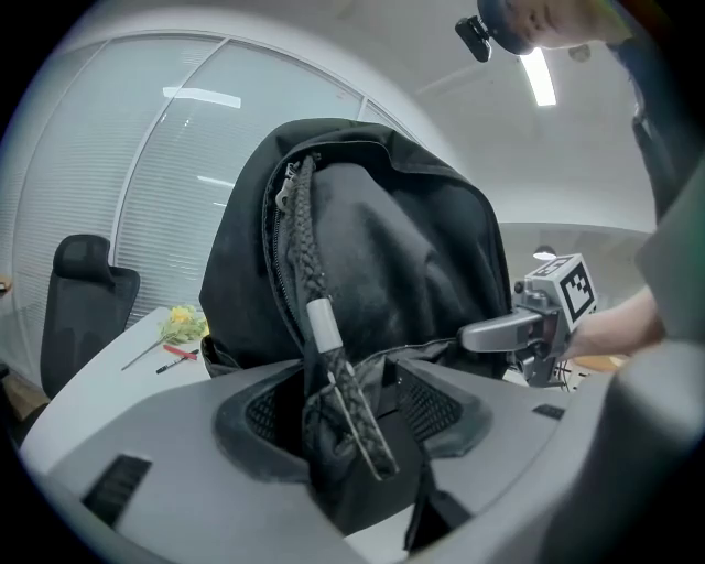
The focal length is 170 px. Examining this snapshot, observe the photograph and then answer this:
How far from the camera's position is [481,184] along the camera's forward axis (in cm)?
191.6

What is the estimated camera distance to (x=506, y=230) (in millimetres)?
1837

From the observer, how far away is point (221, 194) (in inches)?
22.83

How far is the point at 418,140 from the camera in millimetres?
1226

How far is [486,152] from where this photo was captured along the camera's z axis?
1667mm

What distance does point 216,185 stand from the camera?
0.557 m

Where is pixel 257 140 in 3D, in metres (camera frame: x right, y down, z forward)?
(-0.478, -0.697, 0.607)

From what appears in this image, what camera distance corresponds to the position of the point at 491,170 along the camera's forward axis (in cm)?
177.5

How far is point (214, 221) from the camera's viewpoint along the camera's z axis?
584 mm

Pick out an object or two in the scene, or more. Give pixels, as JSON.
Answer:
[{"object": "smooth white plastic sleeve", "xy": [323, 325]}, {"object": "rough braided cord", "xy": [361, 419]}]
